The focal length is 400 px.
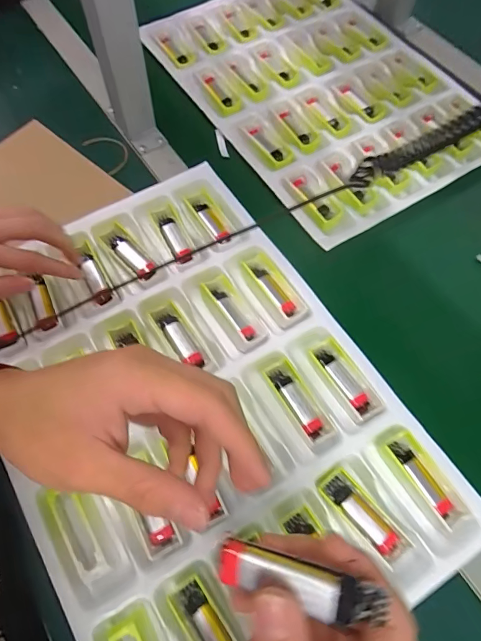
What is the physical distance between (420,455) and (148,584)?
0.803 feet

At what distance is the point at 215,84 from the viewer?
0.562m

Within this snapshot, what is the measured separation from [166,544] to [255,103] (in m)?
0.525

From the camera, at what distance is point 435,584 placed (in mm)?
292

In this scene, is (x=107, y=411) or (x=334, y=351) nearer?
(x=107, y=411)

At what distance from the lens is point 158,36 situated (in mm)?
606

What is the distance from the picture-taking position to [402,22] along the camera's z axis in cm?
63.9

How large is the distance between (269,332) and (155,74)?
0.444m

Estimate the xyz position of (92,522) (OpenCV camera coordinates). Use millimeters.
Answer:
(-121, 165, 310)

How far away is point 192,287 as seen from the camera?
1.342ft

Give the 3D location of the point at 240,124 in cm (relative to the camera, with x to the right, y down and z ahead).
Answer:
(-0.2, -25.0, 53.4)

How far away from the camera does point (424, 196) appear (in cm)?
48.1

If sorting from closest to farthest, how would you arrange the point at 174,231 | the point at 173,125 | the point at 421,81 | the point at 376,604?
1. the point at 376,604
2. the point at 174,231
3. the point at 421,81
4. the point at 173,125

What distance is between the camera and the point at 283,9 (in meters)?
0.631

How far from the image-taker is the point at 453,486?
0.324 meters

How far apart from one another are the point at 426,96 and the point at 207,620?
631mm

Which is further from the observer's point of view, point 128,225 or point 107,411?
point 128,225

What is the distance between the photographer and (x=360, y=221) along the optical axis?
0.462 meters

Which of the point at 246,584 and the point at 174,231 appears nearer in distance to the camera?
the point at 246,584

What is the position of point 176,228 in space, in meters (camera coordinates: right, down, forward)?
(-0.071, -0.098, 0.441)

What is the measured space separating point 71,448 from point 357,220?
395 mm

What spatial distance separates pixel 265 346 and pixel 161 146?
31.6cm

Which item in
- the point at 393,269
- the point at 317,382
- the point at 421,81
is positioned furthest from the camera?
the point at 421,81
